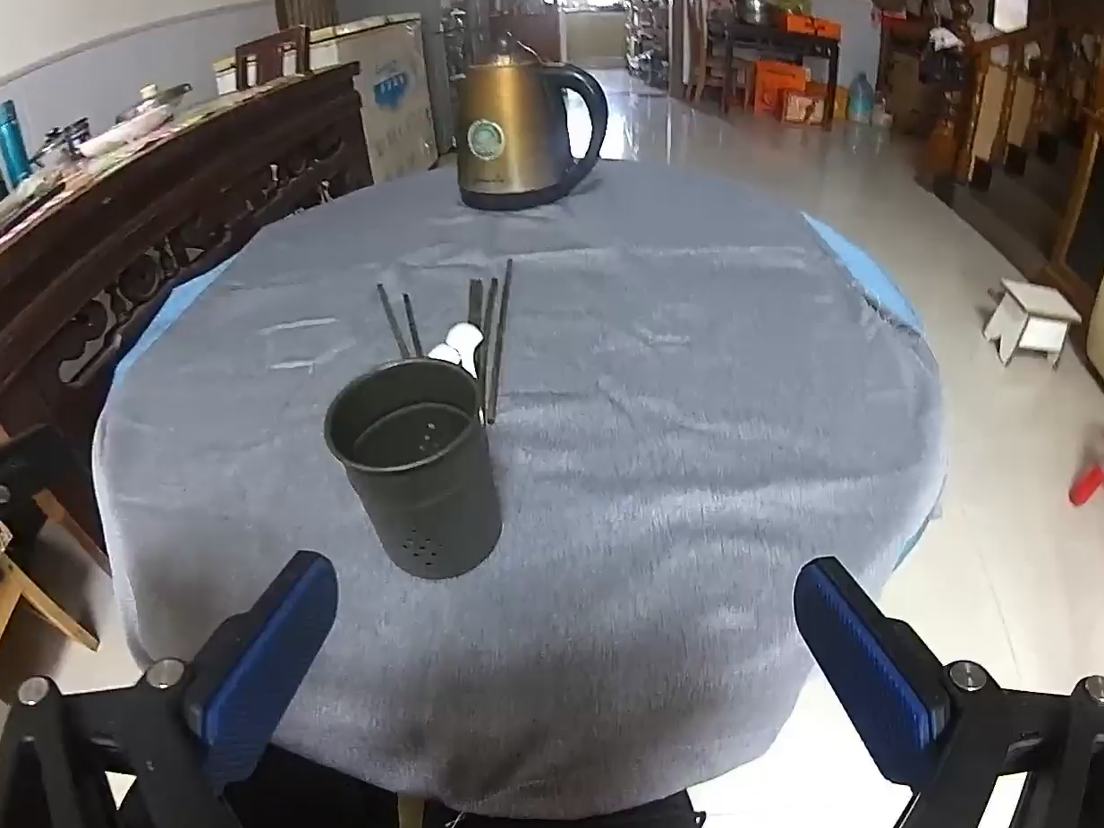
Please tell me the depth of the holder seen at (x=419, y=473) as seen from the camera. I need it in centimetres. It's 23.5 centimetres away.
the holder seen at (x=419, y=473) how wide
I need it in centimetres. Around 6.8 centimetres across.
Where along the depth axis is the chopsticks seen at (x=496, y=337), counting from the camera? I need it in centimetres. The camera is 45.4 centimetres from the chopsticks seen at (x=496, y=337).
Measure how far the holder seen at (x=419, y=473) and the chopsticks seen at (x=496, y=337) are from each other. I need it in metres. Best guess: 0.234 metres.
